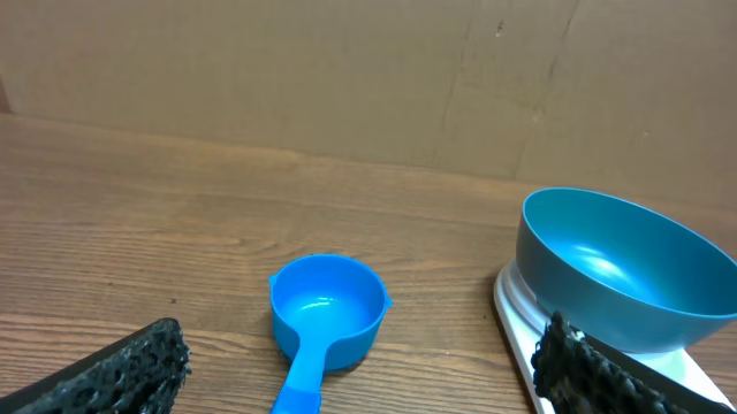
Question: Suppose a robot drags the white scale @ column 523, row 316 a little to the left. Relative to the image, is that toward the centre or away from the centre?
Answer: toward the centre

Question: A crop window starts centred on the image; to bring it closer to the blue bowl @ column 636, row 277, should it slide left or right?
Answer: right

